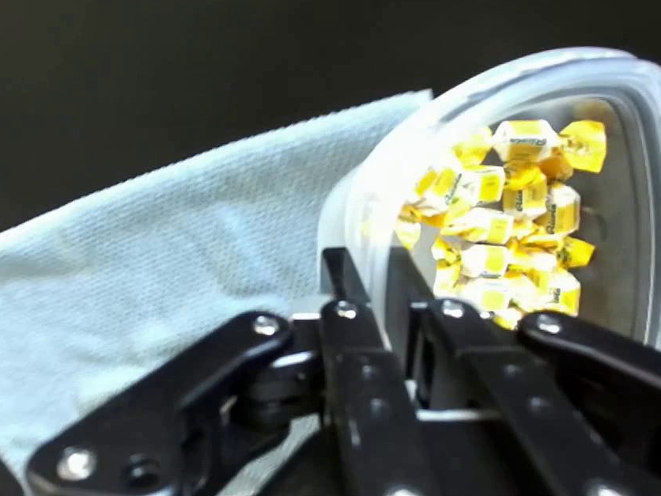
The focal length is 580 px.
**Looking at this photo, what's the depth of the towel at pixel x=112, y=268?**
0.37m

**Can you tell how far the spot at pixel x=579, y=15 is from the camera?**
0.29m

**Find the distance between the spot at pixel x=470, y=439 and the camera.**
0.10m

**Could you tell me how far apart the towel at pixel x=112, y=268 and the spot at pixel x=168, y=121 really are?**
0.11m

